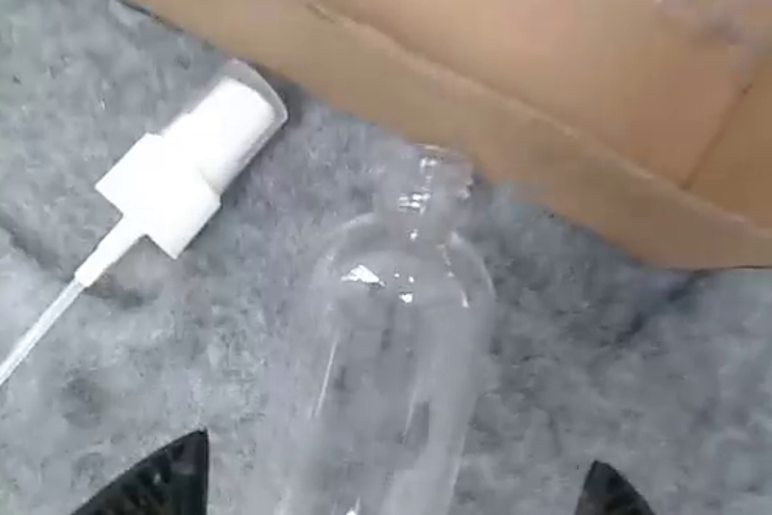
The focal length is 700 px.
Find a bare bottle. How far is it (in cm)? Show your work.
Location: (389, 347)
Opposite edges: (267, 405), (461, 452)
Apparent size = √((461 - 267)² + (452 - 405)²) = 200 px
Actual size ≈ 4.9 cm
Depth = focal length × actual size / apparent size = 700 × 4.9 / 200 = 17.2 cm
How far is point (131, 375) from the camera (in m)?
0.170
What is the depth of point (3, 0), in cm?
16.3
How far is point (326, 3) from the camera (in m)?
0.165
